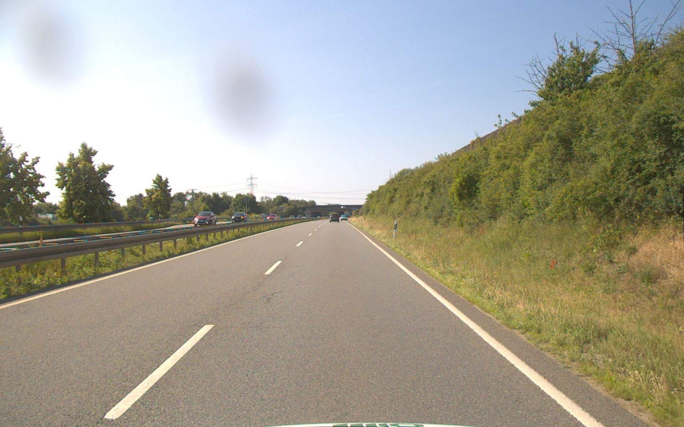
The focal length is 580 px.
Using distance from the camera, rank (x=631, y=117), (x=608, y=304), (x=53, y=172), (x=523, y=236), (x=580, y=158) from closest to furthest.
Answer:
(x=608, y=304) → (x=631, y=117) → (x=580, y=158) → (x=523, y=236) → (x=53, y=172)

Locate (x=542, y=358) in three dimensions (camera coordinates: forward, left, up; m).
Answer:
(6.14, -2.08, -1.51)

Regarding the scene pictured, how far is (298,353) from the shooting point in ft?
20.4

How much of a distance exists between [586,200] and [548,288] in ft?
11.3

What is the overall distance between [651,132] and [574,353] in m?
8.80

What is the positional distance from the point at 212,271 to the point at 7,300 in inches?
218

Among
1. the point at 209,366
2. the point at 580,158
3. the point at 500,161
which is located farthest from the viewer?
the point at 500,161

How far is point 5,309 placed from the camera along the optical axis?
9.01 metres

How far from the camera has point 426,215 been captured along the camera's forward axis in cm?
3865

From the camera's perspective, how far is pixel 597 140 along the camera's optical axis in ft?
53.5

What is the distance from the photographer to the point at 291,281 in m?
12.5

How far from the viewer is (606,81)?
768 inches

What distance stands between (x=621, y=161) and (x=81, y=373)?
1231 centimetres

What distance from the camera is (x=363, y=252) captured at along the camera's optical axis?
72.2ft

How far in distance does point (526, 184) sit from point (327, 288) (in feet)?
39.1

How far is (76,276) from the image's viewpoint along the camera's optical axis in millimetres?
14385

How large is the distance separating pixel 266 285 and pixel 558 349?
22.7 feet

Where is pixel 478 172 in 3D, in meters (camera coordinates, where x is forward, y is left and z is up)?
(27.72, -6.34, 1.72)

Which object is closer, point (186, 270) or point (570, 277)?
point (570, 277)

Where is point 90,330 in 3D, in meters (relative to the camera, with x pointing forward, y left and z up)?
(7.37, 3.29, -1.47)

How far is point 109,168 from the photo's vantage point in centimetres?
5331

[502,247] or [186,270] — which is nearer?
[186,270]
